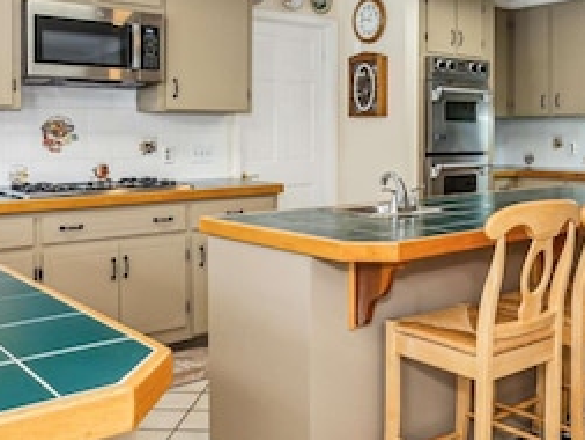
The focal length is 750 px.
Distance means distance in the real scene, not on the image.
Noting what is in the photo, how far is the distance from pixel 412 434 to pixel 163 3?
9.34 ft

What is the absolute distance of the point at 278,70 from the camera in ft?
16.9

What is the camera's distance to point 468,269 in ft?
8.86

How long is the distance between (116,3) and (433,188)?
7.97ft

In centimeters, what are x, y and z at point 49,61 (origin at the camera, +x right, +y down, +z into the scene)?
(-124, -83, 391)

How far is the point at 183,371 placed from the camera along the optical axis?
12.7 ft

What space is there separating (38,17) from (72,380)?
10.7 ft

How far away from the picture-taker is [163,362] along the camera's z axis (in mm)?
1116

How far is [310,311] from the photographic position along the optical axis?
7.44ft

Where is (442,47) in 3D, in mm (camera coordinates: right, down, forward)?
(1092, -1249, 5230)

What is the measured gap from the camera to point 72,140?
4419mm

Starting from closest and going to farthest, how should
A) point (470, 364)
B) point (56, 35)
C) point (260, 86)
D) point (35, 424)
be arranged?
1. point (35, 424)
2. point (470, 364)
3. point (56, 35)
4. point (260, 86)

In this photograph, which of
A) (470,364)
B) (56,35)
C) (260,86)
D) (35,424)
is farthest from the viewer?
(260,86)

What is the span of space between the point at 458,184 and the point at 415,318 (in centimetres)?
314

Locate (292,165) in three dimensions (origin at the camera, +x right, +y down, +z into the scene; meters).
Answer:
(0.01, -0.40, 5.27)

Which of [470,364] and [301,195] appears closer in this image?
[470,364]

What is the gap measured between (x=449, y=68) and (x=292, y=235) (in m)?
3.37

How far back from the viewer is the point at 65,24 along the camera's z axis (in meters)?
3.95

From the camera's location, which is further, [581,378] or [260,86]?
[260,86]

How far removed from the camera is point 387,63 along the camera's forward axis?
16.8 feet

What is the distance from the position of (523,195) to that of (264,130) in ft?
7.08

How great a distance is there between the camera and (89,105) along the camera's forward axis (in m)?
4.46

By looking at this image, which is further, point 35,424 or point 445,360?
point 445,360
